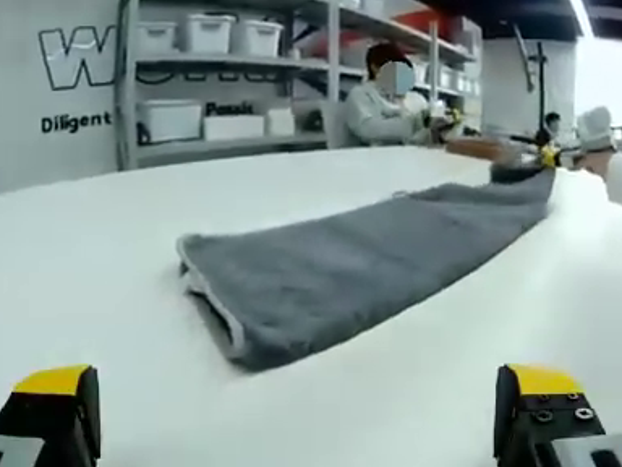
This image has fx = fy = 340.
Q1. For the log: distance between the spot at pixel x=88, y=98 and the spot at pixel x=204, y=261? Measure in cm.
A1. 241.3

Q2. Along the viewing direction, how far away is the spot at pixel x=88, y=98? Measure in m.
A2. 1.907

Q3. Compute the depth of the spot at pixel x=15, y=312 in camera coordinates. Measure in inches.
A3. 7.6

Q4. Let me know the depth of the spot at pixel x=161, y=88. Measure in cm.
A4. 224.4

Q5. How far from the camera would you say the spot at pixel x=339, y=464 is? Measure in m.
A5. 0.120

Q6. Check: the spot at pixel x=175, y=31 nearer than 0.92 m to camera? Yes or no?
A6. no

